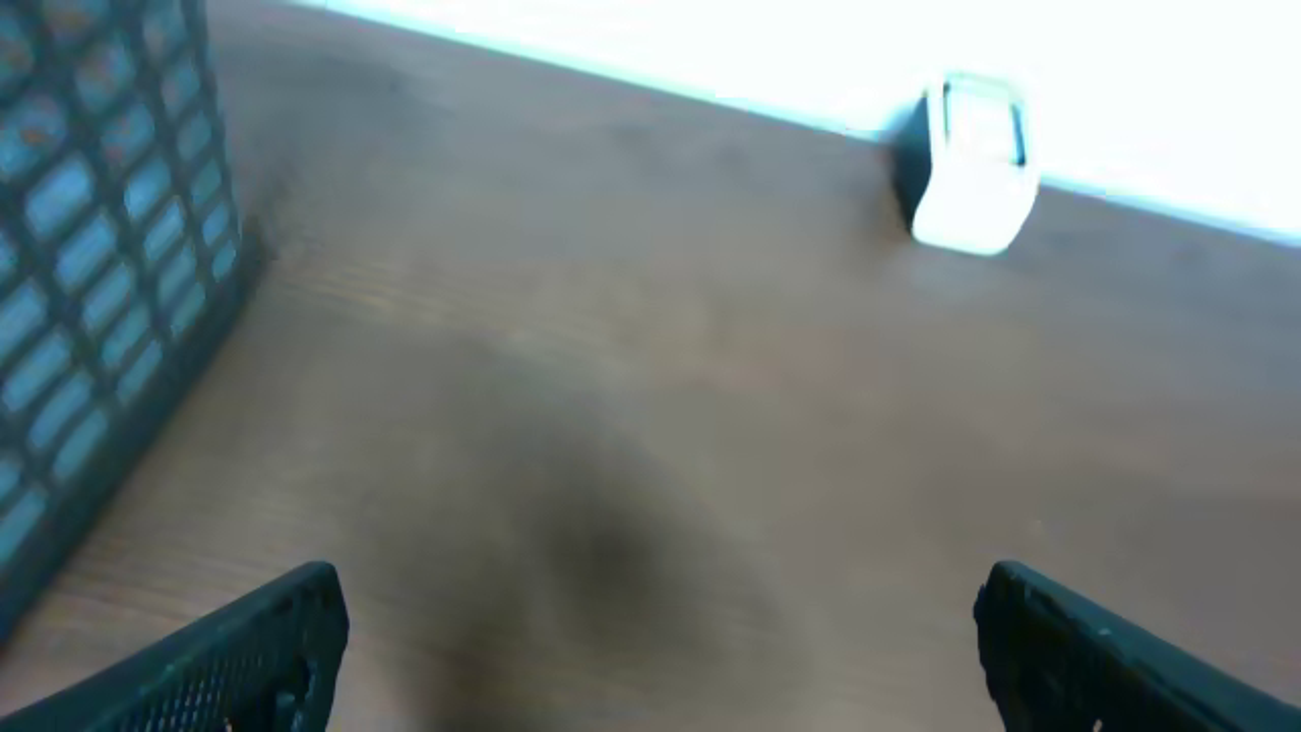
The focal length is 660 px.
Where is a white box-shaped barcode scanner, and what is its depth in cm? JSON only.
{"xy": [964, 161], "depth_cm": 49.4}
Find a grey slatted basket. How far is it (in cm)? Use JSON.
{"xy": [129, 255], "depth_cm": 25.0}
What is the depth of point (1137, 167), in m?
0.636
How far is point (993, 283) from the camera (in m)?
0.516
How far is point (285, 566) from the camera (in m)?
0.286
